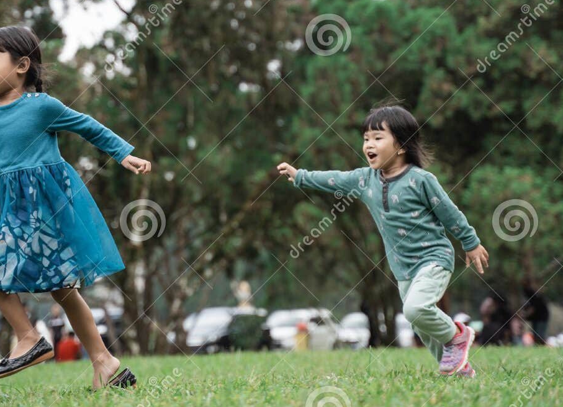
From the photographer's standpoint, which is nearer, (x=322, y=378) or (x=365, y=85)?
(x=322, y=378)

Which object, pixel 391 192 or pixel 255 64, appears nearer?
pixel 391 192

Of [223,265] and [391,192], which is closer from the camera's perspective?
[391,192]

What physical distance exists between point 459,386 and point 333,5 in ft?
45.9

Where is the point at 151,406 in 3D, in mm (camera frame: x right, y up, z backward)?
(-538, -835, -3769)

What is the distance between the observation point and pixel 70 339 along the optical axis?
18.5 meters

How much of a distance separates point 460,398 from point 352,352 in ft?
25.4

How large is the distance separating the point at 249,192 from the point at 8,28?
13.6m

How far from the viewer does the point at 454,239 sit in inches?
769

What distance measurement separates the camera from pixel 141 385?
16.6 feet

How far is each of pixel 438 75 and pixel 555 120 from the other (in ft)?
7.44

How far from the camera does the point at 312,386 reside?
458cm

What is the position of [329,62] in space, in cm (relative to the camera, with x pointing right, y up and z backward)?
(89, 261, -1669)

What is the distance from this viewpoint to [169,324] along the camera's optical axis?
752 inches

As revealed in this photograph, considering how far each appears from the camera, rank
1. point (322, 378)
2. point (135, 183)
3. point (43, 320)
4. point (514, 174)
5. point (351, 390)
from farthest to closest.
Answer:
point (43, 320) → point (135, 183) → point (514, 174) → point (322, 378) → point (351, 390)

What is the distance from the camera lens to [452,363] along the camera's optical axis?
16.9 feet

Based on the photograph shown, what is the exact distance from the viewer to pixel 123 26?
54.7ft

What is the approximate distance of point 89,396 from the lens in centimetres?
435

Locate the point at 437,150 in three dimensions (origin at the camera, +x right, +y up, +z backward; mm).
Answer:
(2910, 996, -17015)

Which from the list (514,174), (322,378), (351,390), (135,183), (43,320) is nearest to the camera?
(351,390)

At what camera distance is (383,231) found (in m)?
5.38

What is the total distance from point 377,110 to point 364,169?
0.39 meters

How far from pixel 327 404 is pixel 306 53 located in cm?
1480
